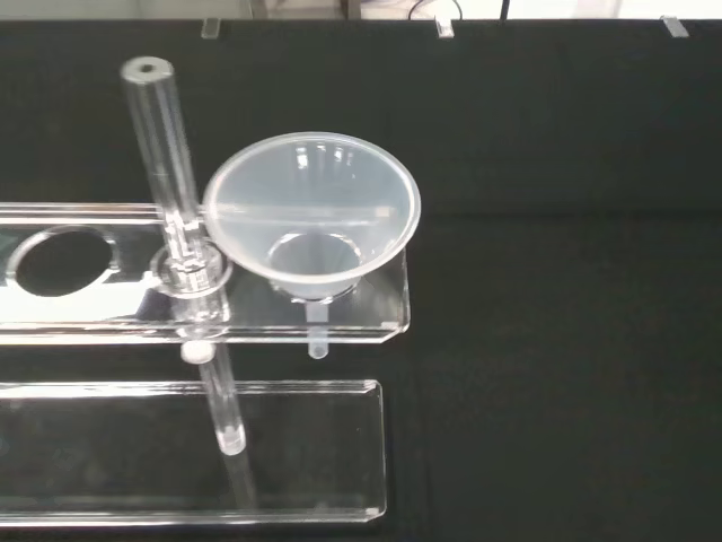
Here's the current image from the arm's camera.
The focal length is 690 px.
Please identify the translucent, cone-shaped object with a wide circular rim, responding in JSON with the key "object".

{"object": "funnel"}

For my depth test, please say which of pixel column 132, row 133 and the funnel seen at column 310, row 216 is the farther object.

pixel column 132, row 133

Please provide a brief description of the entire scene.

A clear plastic stand with round holes extends in from the left against a dark backdrop. A translucent funnel rests in one of its holes, and a tall transparent tube-like piece stands beside it. Small light-coloured pieces, resembling tape or clips, are visible along the top edge of the dark surface.

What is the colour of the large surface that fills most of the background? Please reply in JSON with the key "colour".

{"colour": "black"}

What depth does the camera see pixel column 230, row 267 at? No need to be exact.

31 cm

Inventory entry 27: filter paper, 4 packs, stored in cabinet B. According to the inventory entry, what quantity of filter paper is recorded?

4 packs

